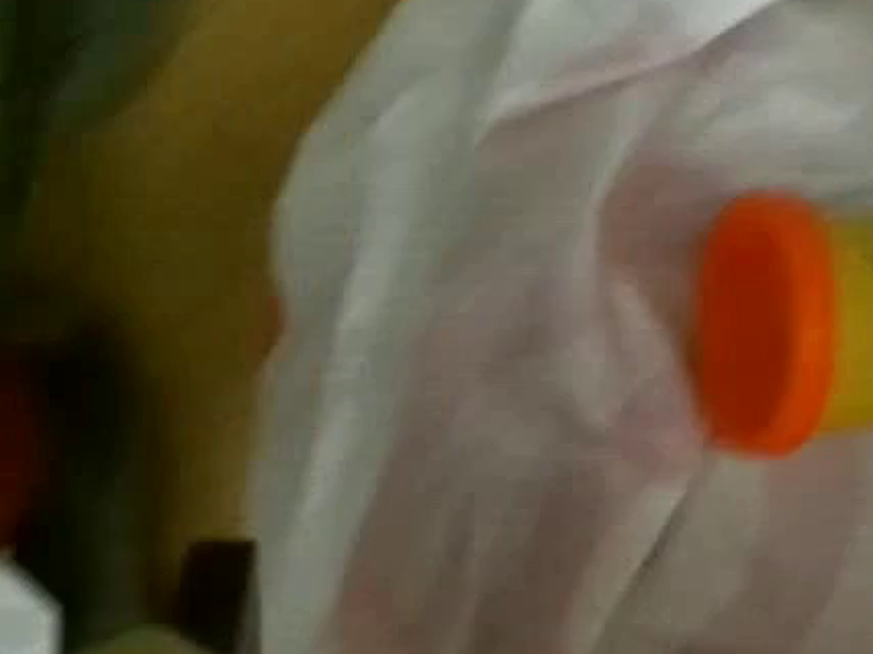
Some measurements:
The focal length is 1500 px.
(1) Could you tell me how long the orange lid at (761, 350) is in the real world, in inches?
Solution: roughly 2.0 inches
